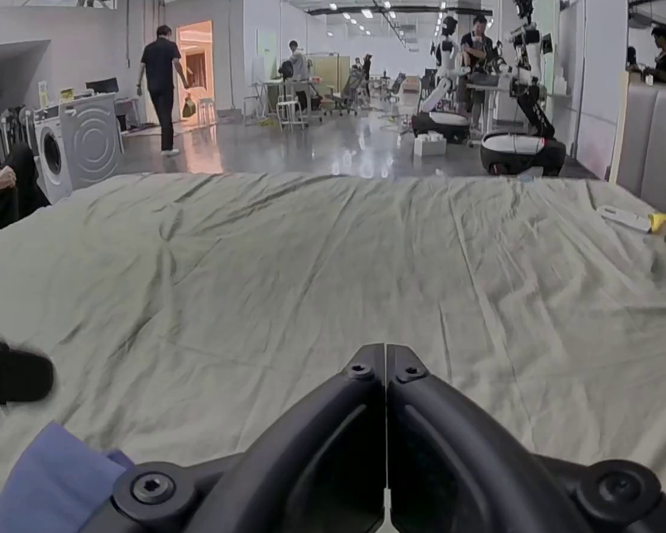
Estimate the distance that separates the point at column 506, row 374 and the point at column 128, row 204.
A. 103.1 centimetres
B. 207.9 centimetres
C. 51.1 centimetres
A
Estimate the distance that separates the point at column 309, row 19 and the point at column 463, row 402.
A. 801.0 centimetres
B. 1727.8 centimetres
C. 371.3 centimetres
A
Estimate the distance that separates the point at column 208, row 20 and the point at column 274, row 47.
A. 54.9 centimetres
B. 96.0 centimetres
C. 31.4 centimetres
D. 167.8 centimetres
D
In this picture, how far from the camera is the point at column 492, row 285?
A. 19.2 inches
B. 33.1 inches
A
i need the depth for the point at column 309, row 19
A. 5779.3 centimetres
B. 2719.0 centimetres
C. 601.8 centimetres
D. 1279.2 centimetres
C
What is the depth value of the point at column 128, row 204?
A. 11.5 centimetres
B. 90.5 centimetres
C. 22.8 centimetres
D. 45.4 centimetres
B
